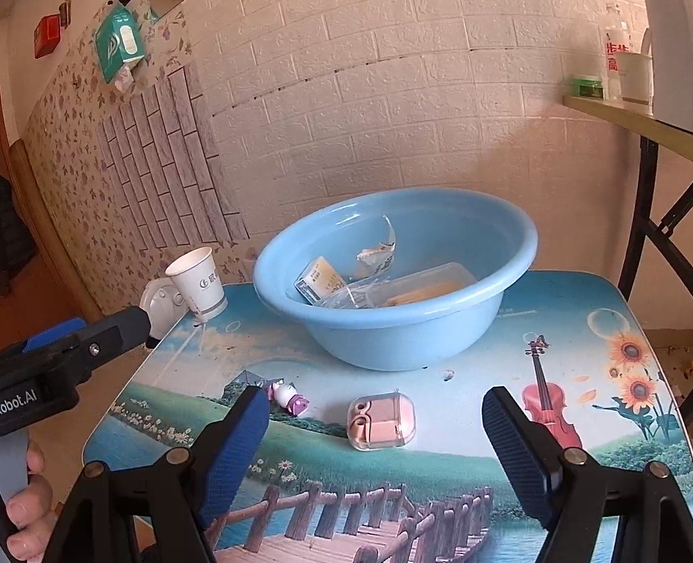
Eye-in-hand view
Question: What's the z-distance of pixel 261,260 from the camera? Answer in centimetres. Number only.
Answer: 29.6

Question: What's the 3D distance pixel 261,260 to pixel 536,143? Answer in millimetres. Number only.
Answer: 637

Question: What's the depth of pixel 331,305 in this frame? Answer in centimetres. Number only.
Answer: 29.3

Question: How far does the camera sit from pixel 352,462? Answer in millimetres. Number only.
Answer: 207

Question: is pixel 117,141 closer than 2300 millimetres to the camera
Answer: yes

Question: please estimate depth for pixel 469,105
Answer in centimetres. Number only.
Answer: 58.8

